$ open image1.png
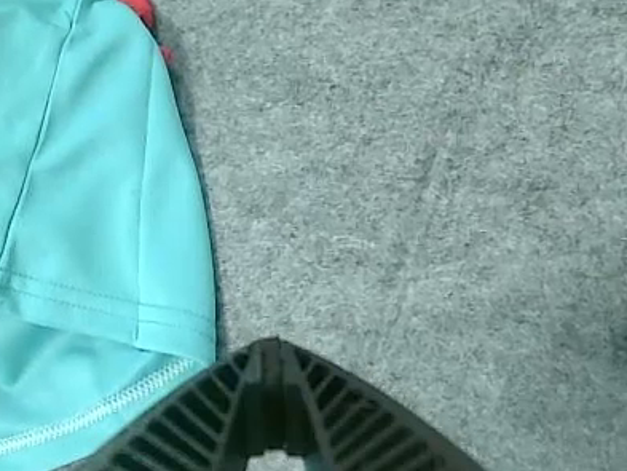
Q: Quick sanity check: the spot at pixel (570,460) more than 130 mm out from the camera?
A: Yep
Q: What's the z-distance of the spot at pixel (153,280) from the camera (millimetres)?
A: 293 mm
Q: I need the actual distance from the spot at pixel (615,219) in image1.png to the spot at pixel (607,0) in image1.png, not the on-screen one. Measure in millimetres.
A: 92 mm
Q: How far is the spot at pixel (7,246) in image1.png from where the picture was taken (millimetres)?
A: 295 mm
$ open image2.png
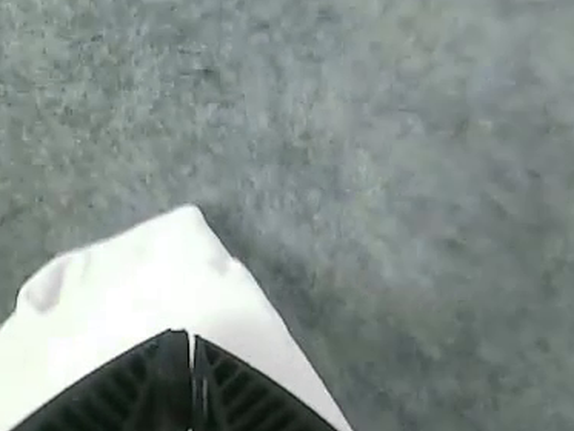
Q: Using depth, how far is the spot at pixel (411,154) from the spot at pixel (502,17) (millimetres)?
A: 44 mm
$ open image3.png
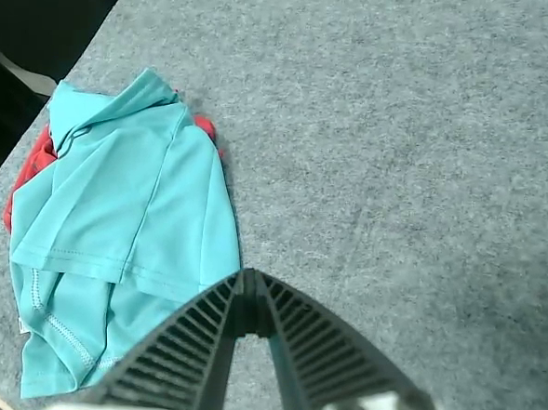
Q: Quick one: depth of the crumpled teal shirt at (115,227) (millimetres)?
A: 327 mm
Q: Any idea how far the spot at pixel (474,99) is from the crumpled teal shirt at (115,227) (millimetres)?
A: 294 mm
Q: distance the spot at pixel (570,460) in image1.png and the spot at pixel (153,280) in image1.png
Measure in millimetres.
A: 170 mm
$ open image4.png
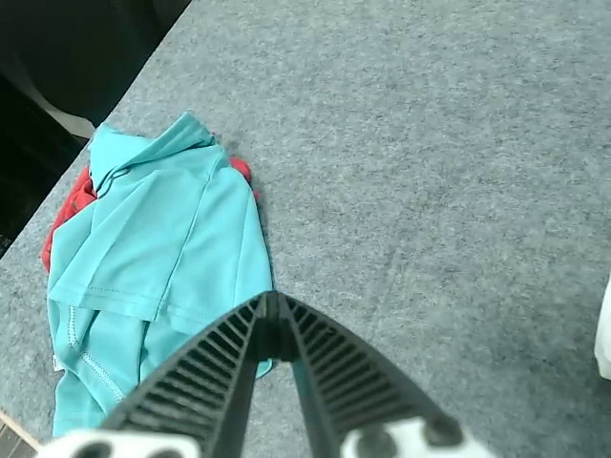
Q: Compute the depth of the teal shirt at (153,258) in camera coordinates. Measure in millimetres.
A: 340 mm
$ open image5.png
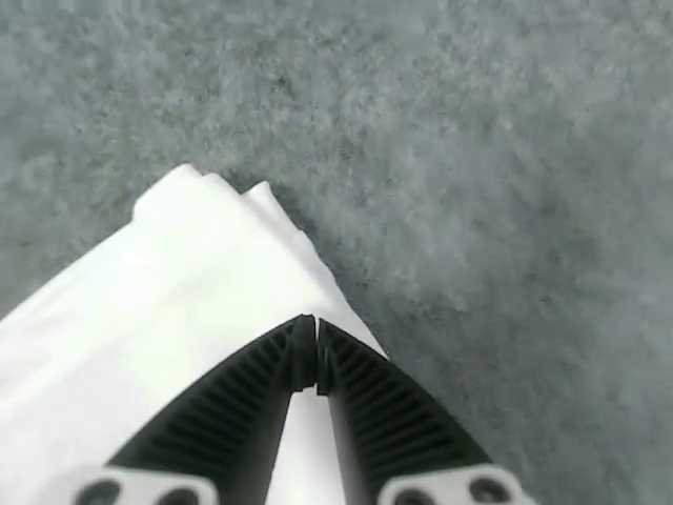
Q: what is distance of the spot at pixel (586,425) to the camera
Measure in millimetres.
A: 176 mm
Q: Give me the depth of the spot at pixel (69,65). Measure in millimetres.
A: 138 mm
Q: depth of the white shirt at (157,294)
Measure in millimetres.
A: 137 mm
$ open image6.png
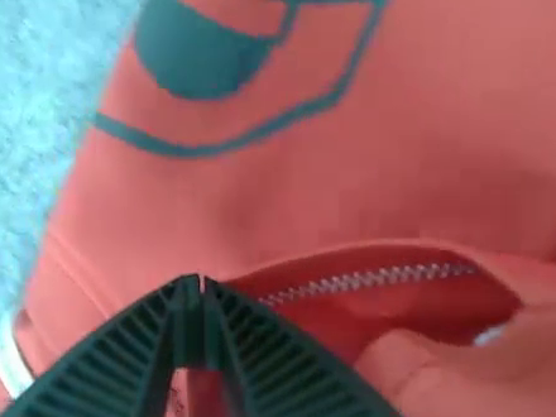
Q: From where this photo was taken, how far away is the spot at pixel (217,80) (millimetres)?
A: 149 mm
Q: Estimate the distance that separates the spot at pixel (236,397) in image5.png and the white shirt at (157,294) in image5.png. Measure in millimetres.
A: 54 mm
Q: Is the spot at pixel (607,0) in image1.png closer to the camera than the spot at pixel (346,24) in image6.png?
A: Nope
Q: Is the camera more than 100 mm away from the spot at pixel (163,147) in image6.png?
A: Yep
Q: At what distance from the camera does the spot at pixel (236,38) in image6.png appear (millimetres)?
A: 147 mm
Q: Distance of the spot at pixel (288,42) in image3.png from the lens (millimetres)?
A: 407 mm
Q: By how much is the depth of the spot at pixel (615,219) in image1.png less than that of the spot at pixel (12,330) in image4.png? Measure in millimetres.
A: 130 mm
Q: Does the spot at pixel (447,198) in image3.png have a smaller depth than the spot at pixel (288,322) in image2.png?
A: Nope
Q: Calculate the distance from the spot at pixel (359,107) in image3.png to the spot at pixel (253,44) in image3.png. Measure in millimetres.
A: 138 mm
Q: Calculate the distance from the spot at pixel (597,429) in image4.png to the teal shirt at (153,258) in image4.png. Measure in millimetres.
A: 314 mm
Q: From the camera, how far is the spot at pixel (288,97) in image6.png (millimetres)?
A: 147 mm
